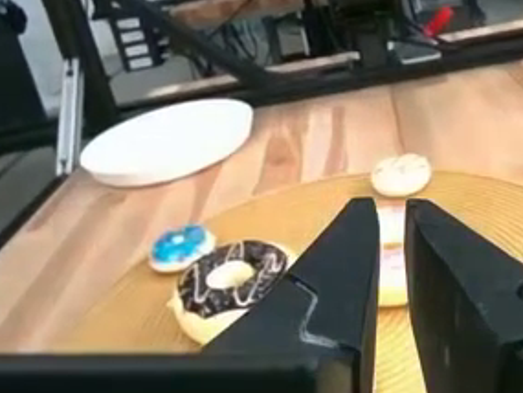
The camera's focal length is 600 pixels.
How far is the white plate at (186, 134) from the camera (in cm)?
63.1
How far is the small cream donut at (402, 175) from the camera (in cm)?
47.8
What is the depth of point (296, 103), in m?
0.752
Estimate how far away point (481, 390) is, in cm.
7.4
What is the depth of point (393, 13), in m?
0.738
